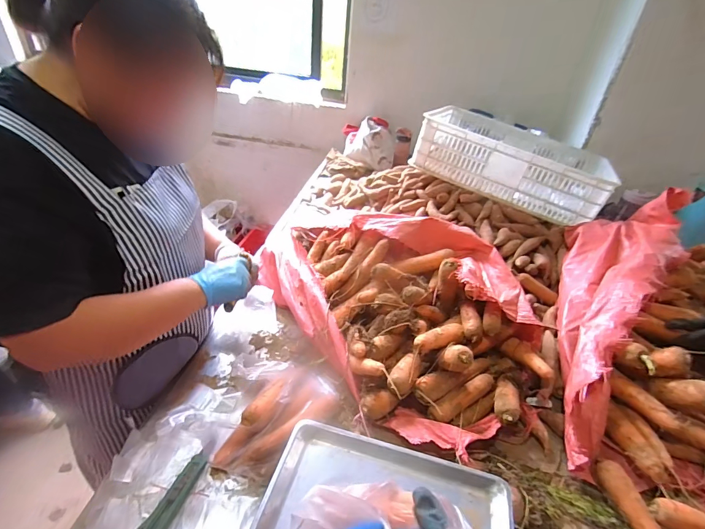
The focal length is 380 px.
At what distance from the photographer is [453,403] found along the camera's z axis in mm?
719

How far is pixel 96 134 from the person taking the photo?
2.004ft

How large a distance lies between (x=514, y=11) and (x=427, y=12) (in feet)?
1.166

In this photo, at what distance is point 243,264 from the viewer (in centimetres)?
74.0

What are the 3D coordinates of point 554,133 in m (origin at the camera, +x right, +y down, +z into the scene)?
(0.879, -0.563, 1.683)

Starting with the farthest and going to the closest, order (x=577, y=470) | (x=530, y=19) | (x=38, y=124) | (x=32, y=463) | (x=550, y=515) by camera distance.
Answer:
(x=530, y=19) > (x=32, y=463) > (x=577, y=470) > (x=550, y=515) > (x=38, y=124)

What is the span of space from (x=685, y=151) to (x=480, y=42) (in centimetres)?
92.2

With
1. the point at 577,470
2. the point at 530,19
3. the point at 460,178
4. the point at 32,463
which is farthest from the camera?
the point at 530,19

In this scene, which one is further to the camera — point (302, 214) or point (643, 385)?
point (302, 214)

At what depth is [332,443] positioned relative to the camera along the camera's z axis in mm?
596

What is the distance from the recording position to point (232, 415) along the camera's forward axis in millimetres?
724

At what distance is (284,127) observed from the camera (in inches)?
80.62

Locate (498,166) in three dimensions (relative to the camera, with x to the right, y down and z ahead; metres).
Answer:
(0.450, -0.298, 1.183)

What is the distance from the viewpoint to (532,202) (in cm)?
118.4

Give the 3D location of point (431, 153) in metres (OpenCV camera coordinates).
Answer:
(0.256, -0.357, 1.253)

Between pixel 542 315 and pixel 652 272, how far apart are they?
253 millimetres

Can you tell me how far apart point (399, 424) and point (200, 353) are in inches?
18.74

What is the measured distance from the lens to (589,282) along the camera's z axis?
90.8 centimetres

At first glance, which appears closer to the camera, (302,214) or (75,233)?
(75,233)

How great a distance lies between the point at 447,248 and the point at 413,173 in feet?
1.794

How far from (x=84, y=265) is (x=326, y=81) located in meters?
1.711

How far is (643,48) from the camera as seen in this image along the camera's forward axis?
1.405 meters

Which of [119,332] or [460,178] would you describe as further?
[460,178]
